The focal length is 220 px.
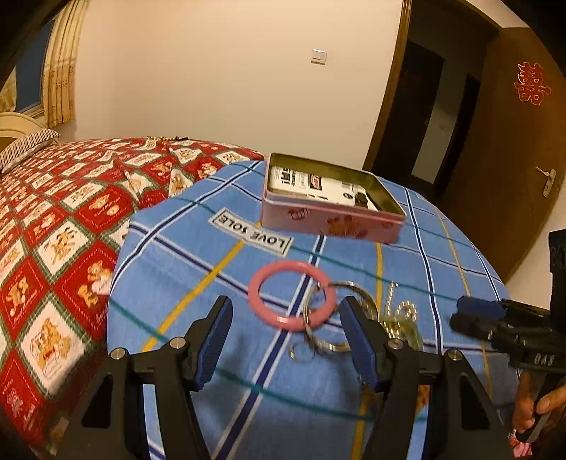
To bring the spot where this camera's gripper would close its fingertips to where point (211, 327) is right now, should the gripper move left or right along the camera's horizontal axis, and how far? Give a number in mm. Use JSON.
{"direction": "left", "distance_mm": 32}

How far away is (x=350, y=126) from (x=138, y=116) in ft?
5.505

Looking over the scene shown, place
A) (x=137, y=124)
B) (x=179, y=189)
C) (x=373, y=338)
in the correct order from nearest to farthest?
1. (x=373, y=338)
2. (x=179, y=189)
3. (x=137, y=124)

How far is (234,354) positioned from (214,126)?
1.547 meters

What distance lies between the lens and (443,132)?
2157 mm

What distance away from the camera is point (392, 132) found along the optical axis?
7.692 feet

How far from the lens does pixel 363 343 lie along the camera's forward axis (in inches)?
3.17

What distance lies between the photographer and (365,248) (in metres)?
0.268

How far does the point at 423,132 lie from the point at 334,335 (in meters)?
3.203

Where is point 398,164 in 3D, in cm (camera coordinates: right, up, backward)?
(158.8, 111.3, -260.7)

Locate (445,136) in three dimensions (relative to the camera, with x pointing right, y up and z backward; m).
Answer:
(2.265, 1.526, -2.171)

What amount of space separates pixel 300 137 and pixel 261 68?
54.4cm

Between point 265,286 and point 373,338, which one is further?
point 265,286

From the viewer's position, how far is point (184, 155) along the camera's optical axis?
411mm

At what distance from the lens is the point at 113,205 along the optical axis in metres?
0.245

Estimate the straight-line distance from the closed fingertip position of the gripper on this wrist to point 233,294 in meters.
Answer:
0.063

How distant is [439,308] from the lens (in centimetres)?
20.1

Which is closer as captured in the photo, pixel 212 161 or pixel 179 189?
pixel 179 189

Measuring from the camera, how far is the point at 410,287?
22.3cm

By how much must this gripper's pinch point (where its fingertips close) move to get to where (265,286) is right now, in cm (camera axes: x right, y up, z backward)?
(-1.7, -0.3, -6.2)

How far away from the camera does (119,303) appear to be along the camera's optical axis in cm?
13.7

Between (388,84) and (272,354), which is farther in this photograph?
(388,84)

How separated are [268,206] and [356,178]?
219 mm

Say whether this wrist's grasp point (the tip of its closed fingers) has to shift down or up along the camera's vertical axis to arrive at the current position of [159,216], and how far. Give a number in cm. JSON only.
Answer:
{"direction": "up", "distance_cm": 6.5}

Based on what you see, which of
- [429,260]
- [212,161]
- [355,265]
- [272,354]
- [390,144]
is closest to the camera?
[272,354]

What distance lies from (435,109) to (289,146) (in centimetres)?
242.3

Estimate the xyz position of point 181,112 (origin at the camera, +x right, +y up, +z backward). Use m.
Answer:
(-0.765, 0.968, -1.254)
